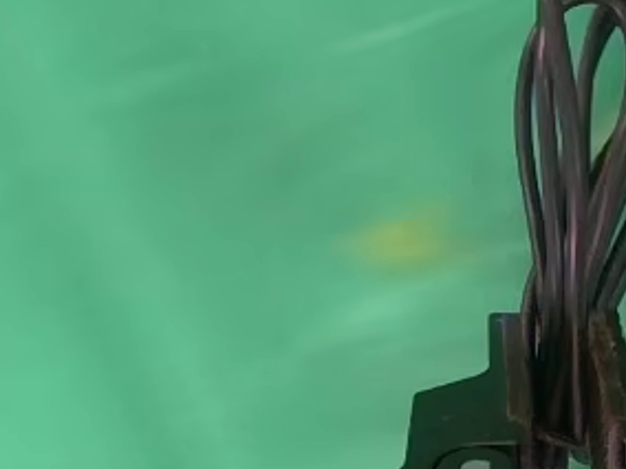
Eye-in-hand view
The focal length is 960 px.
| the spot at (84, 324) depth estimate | 220 millimetres |
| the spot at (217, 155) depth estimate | 220 millimetres |
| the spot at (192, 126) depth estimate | 222 millimetres |
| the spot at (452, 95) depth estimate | 214 millimetres |
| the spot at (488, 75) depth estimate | 213 millimetres |
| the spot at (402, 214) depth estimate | 212 millimetres |
